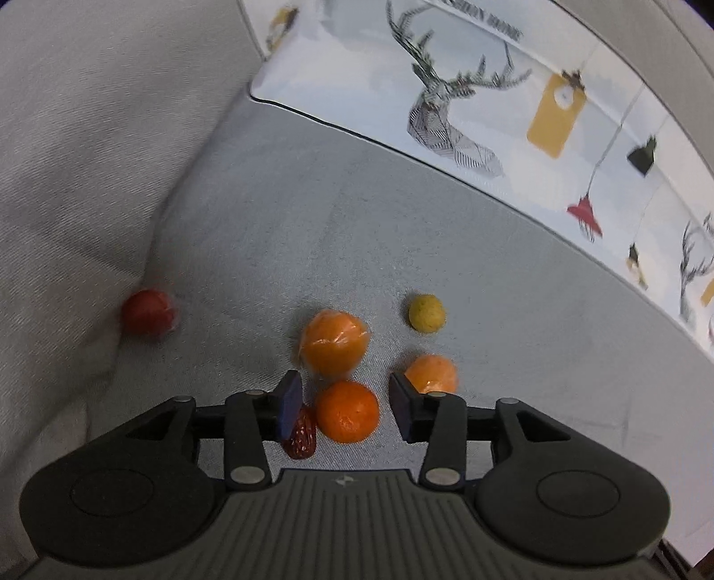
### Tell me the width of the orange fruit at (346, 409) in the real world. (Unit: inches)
1.5 in

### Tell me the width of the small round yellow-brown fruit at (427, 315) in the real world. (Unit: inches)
1.1 in

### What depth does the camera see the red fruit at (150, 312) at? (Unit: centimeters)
17.1 cm

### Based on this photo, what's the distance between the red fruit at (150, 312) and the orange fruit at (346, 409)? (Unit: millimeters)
128 mm

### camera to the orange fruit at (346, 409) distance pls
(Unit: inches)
7.0 in

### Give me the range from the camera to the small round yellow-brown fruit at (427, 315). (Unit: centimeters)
22.7 cm

